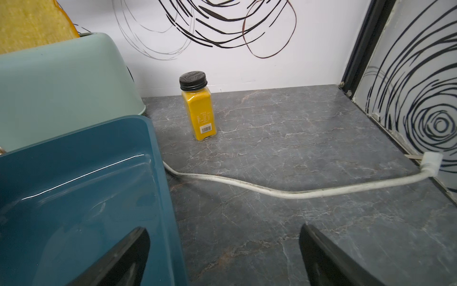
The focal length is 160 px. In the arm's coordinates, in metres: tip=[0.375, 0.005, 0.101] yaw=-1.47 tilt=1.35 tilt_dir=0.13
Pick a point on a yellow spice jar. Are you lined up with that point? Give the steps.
Yellow spice jar: at (199, 109)
Spot straight below the gripper: (234, 279)
Offset right in the picture ≈ -0.046 m
Offset up in the picture ≈ 0.195 m
Picture right, in the arm's axes = (cos(yaw), sin(yaw)) = (cos(-1.47), sin(-1.47)) = (0.101, -0.995)
Picture up, in the arm's axes = (-sin(yaw), cos(yaw)) = (0.995, 0.101)
Move = offset right × picture right + offset up × picture up = -0.046 × (0.101, -0.995) + 0.195 × (0.995, 0.101) = (0.189, 0.065) m
New position = tip + move = (0.375, 0.005) + (0.189, 0.065) = (0.564, 0.070) m
Length of the move = √(0.189² + 0.065²) = 0.200 m
Lined up (within 0.02 m)? 0.200 ≥ 0.02, so no
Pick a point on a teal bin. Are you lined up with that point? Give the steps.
Teal bin: at (74, 187)
Spot straight below the gripper: (234, 279)
Offset right in the picture ≈ -0.243 m
Offset up in the picture ≈ 0.105 m
Picture right, in the arm's axes = (cos(yaw), sin(yaw)) = (cos(-1.47), sin(-1.47)) = (0.101, -0.995)
Picture up, in the arm's axes = (-sin(yaw), cos(yaw)) = (0.995, 0.101)
Move = offset right × picture right + offset up × picture up = -0.243 × (0.101, -0.995) + 0.105 × (0.995, 0.101) = (0.080, 0.252) m
New position = tip + move = (0.375, 0.005) + (0.080, 0.252) = (0.455, 0.257) m
Length of the move = √(0.080² + 0.252²) = 0.264 m
Lined up (within 0.02 m)? 0.264 ≥ 0.02, so no
